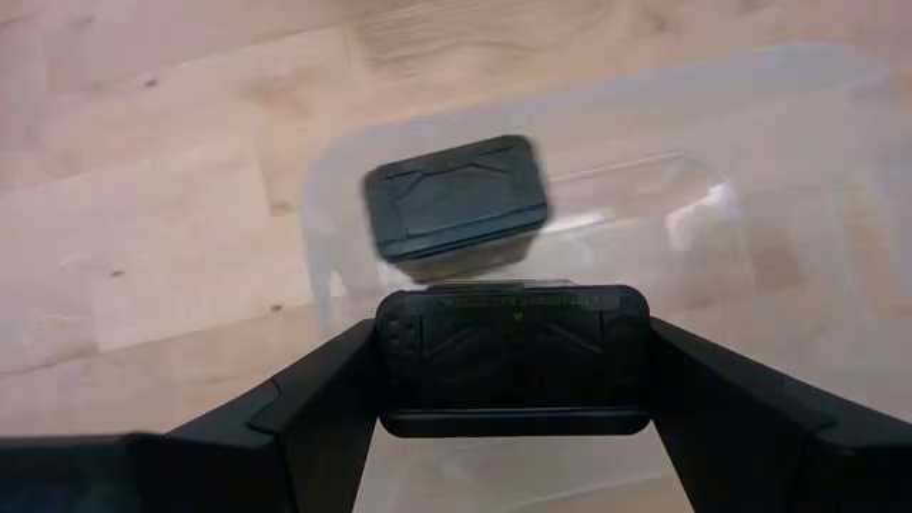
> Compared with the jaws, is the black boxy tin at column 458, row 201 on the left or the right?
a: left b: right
a: left
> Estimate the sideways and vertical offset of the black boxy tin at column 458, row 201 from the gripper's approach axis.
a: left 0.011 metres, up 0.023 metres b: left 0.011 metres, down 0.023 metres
a: left 0.011 metres, up 0.023 metres
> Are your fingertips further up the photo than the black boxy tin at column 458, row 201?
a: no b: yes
a: no
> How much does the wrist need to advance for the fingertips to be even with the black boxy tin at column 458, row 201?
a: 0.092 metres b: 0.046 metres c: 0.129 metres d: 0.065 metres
b: 0.046 metres
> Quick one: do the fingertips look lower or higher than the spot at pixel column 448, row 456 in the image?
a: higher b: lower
a: higher
